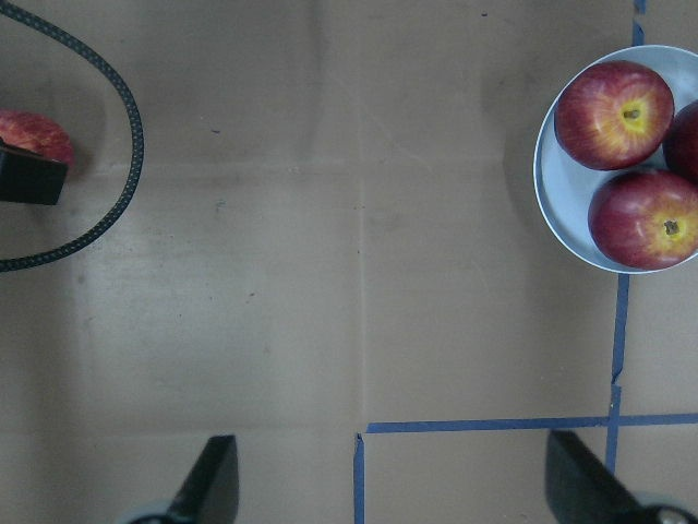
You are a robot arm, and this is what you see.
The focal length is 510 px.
**How far does the plate at (565, 186) sit from the gripper fingertips (inches)? Roughly is fine. Leave out the unit.**
13

**How far does the apple at (614, 111) sit from the gripper fingertips (inches)? Roughly is fine. Leave out the unit.**
12

